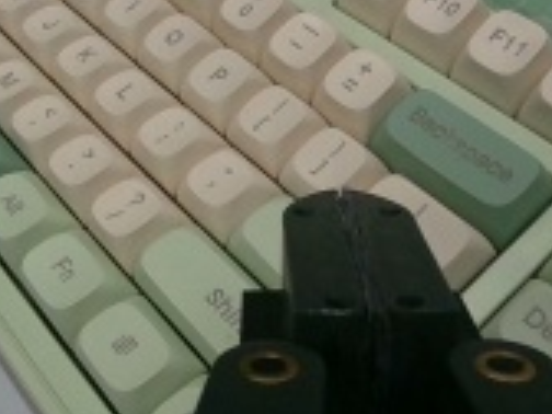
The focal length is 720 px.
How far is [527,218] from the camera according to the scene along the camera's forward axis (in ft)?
0.46

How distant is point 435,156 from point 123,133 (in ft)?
0.24

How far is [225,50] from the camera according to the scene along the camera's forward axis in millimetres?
174

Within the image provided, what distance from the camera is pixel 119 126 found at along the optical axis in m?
0.17

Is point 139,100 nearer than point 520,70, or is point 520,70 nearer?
point 520,70

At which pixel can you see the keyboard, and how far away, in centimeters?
(77, 41), 18.6 centimeters

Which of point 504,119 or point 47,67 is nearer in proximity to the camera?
point 504,119

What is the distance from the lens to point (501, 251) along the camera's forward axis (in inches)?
5.52

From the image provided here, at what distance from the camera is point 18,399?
164 mm

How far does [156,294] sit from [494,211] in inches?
2.68

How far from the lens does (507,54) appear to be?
15.2 cm

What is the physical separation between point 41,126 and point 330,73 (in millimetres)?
70

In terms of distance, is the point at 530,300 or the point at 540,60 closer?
the point at 530,300

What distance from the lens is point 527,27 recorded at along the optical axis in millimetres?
153

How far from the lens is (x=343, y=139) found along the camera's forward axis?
153 millimetres

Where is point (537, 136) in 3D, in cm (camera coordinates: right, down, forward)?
(5.5, -1.5, 15.0)

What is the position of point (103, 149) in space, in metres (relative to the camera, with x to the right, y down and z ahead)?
(-0.040, -0.013, 0.164)
